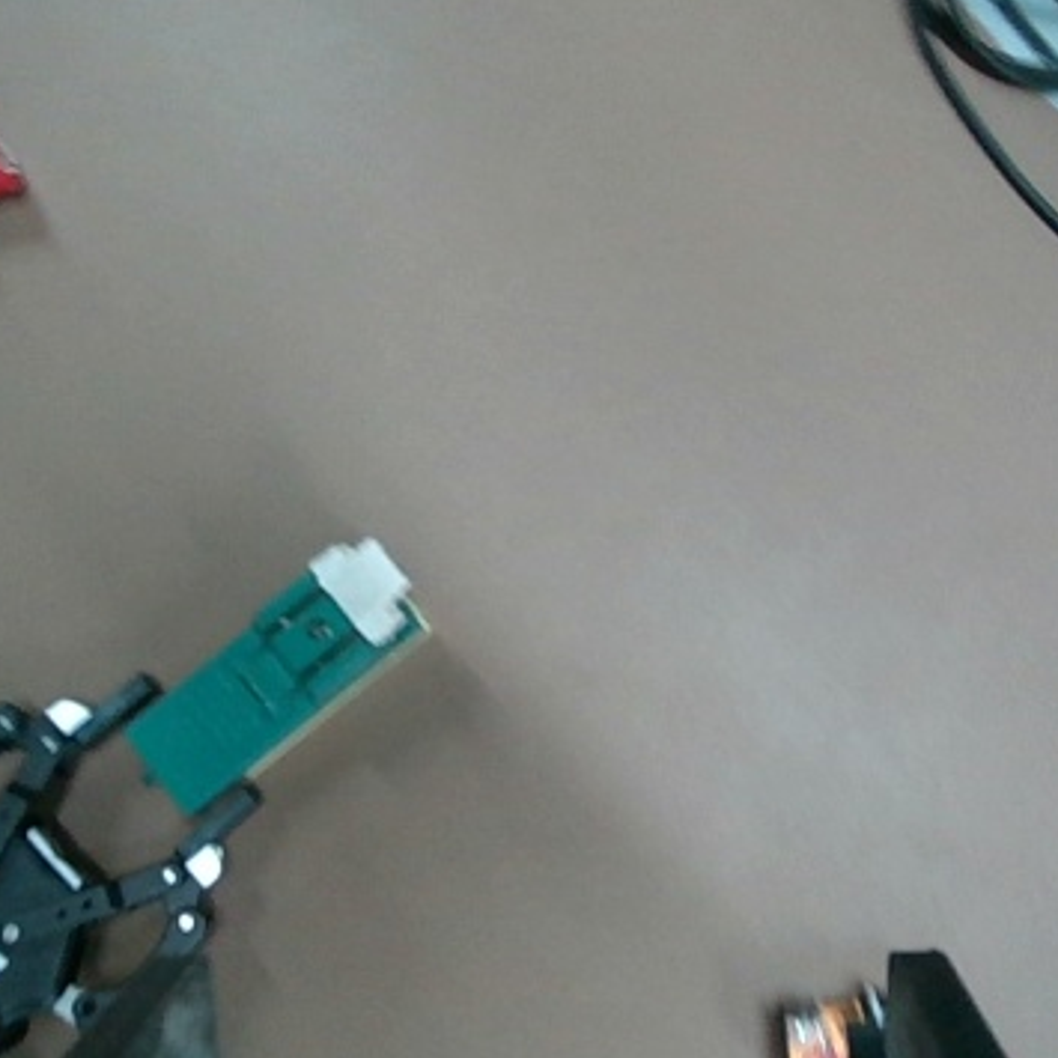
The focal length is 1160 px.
<question>Can u tell how long the dark-green load switch at (320, 639) is
I need it in m. Answer in JSON.</question>
<answer>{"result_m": 0.131}</answer>
<question>Find the true width of the dark-green load switch at (320, 639). I need it in m. Answer in JSON.</question>
<answer>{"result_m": 0.045}</answer>
